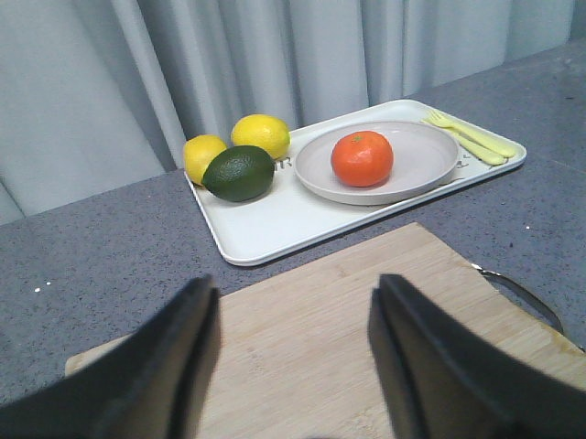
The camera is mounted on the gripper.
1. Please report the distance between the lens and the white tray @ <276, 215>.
51.0 centimetres
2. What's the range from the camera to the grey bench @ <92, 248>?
51.4 centimetres
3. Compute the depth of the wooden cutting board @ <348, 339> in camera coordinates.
33.5 centimetres
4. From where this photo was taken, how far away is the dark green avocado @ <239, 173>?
50.9 centimetres
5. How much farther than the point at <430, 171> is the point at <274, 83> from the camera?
13.2 centimetres
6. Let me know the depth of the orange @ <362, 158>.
49.3 centimetres
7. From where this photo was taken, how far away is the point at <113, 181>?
63.0 centimetres
